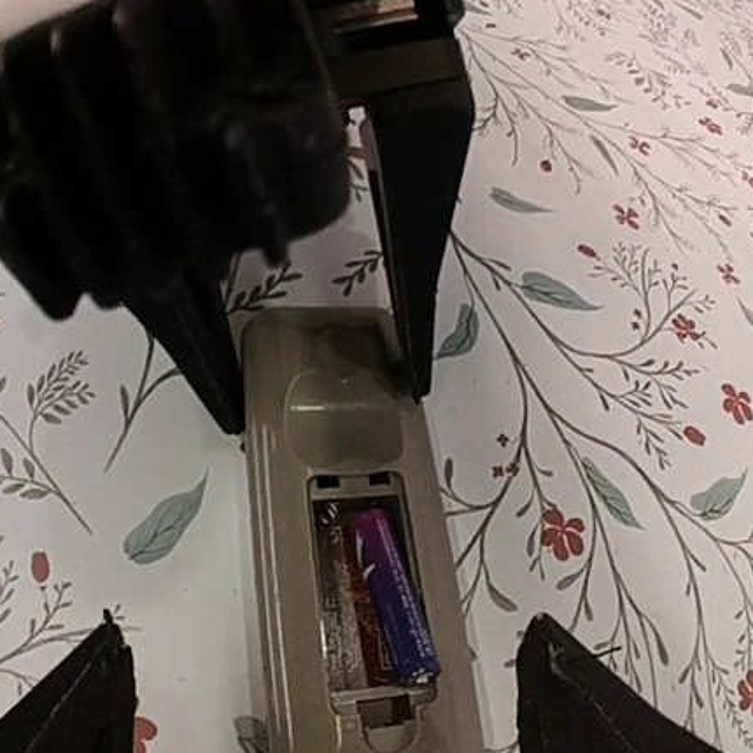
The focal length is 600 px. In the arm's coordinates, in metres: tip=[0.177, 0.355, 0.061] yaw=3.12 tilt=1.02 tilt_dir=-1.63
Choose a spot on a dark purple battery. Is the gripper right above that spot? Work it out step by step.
Dark purple battery: pixel (393, 591)
Going straight down, the gripper lands at: (314, 660)
Offset right in the picture ~ 0.018 m
Offset up in the picture ~ 0.015 m
Picture right, in the arm's axes = (cos(yaw), sin(yaw)) = (cos(3.12), sin(3.12)) = (-1.000, 0.022)
Picture up, in the arm's axes = (-sin(yaw), cos(yaw)) = (-0.022, -1.000)
Move = offset right * picture right + offset up * picture up = 0.018 * (-1.000, 0.022) + 0.015 * (-0.022, -1.000) = (-0.018, -0.015) m
New position = tip + move = (0.177, 0.355) + (-0.018, -0.015) = (0.159, 0.340) m
Length of the move = sqrt((-0.018)**2 + (-0.015)**2) = 0.023 m
Lined up (within 0.02 m)? 0.023 >= 0.02, so no
